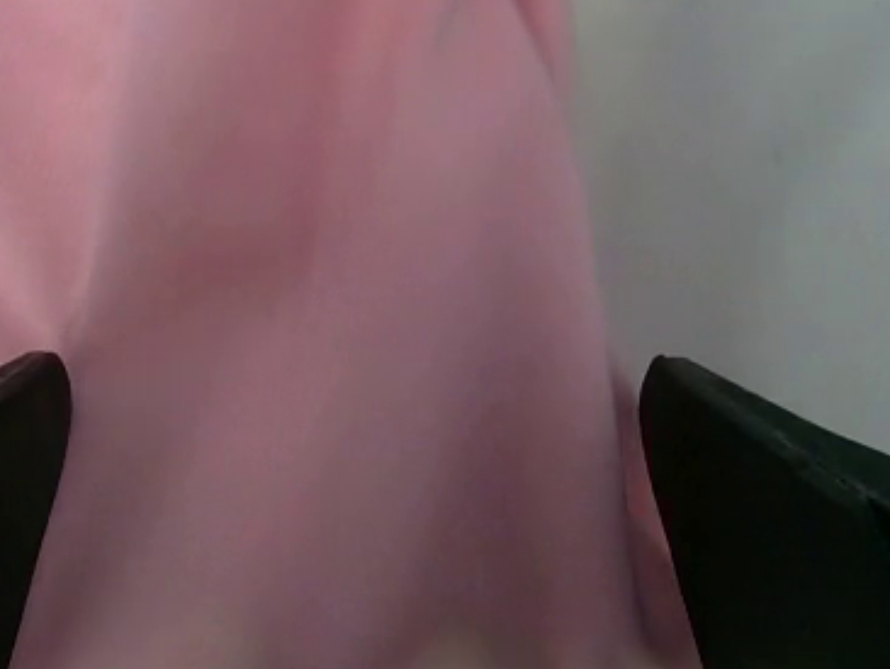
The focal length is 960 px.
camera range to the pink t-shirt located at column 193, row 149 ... 15 cm.
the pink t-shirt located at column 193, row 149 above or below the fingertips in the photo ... Above.
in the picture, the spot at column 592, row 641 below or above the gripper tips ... Below.
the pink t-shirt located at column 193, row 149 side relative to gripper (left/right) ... Left.
